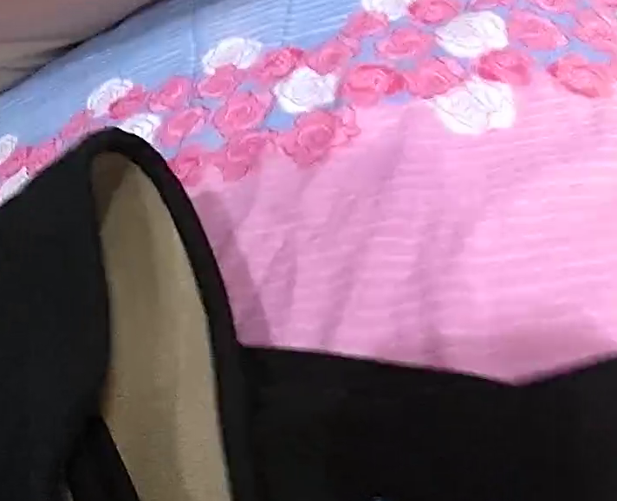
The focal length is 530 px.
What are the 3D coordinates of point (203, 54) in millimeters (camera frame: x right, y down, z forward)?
(-59, -125, 321)

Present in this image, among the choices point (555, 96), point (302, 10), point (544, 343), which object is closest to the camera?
point (544, 343)

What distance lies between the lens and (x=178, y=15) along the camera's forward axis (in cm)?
34.8

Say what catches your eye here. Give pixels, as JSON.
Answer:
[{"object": "pants", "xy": [12, 362]}]

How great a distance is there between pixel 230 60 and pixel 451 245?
0.591 feet

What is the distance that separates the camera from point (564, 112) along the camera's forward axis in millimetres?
226

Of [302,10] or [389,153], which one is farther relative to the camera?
[302,10]

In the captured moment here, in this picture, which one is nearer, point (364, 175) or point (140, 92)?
point (364, 175)

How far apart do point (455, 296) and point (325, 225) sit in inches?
2.47

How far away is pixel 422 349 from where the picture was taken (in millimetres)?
184

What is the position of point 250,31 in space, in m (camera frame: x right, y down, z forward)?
(-0.028, -0.138, 0.317)

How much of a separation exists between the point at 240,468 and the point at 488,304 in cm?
10.5

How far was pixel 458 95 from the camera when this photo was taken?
0.244 metres

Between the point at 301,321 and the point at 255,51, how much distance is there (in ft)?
0.590

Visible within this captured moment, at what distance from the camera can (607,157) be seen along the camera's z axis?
207 millimetres

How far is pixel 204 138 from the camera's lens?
0.278 m

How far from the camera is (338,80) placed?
0.270 meters

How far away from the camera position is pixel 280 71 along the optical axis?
288mm
